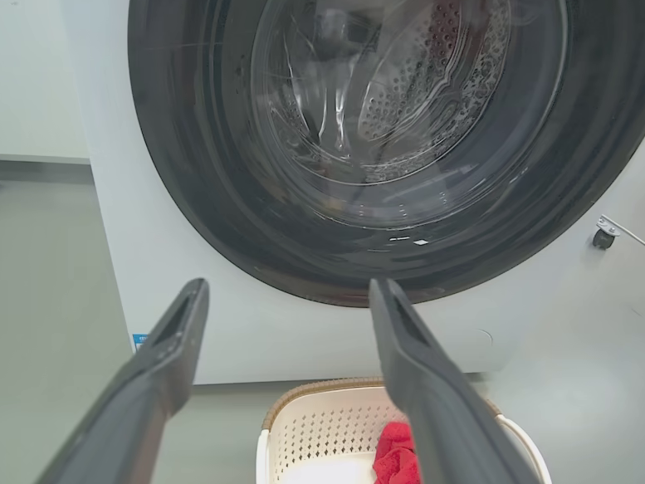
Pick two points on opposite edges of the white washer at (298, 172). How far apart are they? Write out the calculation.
Actual size ~ 56.8 cm
Edge pixels: (94, 172), (619, 172)
Apparent size = 619 - 94 = 525 px
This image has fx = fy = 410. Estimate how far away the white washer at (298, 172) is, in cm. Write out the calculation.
Depth = focal length * actual size / apparent size = 410 * 56.8 / 525 = 44.4 cm
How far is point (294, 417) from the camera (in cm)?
53.0
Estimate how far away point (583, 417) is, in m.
0.717
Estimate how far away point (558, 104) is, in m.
0.404
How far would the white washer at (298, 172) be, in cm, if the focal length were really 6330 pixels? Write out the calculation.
Depth = focal length * actual size / apparent size = 6330 * 56.8 / 525 = 684.8 cm
